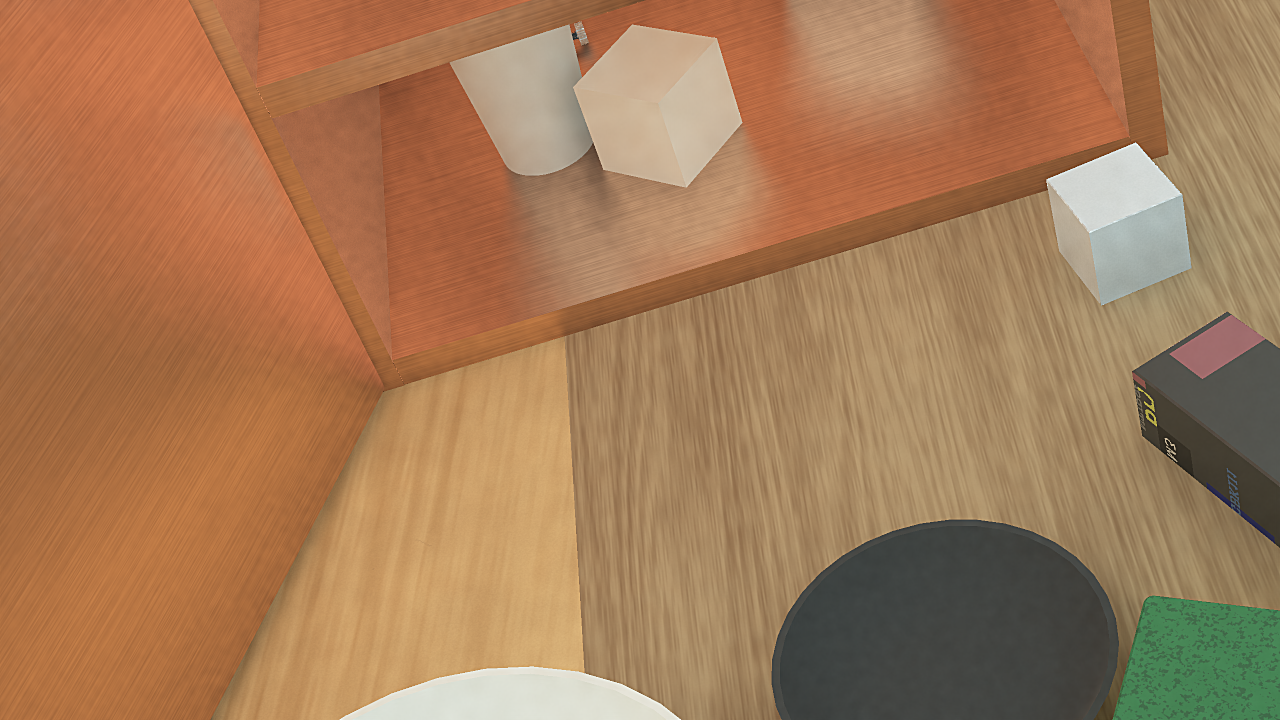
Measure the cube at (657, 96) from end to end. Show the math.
Real size ≈ 8.3 cm
Edges: (631, 25), (689, 183)
Size in pixels = √((689 - 631)² + (183 - 25)²) = 168 px
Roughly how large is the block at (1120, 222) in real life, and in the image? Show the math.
Real size ≈ 5.6 cm
Edges: (1095, 160), (1146, 286)
Size in pixels = √((1146 - 1095)² + (286 - 160)²) = 136 px
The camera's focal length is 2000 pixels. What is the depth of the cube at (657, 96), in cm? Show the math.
Depth = focal length · real size / size in pixels = 2000 · 8.3 / 168 = 98.8 cm
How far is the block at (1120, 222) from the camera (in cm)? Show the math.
Depth = focal length · real size / size in pixels = 2000 · 5.6 / 136 = 82.4 cm
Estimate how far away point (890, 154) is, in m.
0.911
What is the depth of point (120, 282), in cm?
73.7
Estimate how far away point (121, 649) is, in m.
0.741
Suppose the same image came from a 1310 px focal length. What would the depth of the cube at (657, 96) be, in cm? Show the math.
Depth = focal length · real size / size in pixels = 1310 · 8.3 / 168 = 64.7 cm
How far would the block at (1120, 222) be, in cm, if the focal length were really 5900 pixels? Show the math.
Depth = focal length · real size / size in pixels = 5900 · 5.6 / 136 = 242.9 cm
